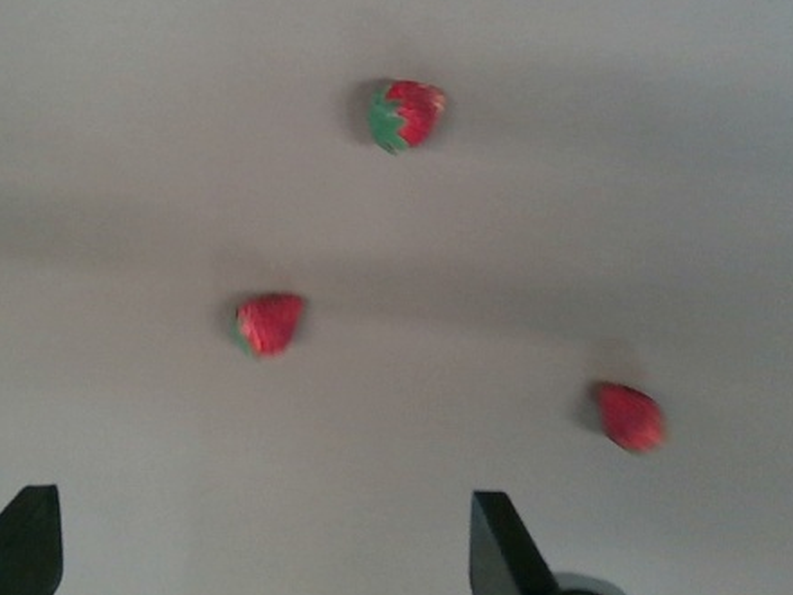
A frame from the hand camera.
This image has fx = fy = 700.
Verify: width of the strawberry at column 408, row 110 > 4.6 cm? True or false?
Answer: false
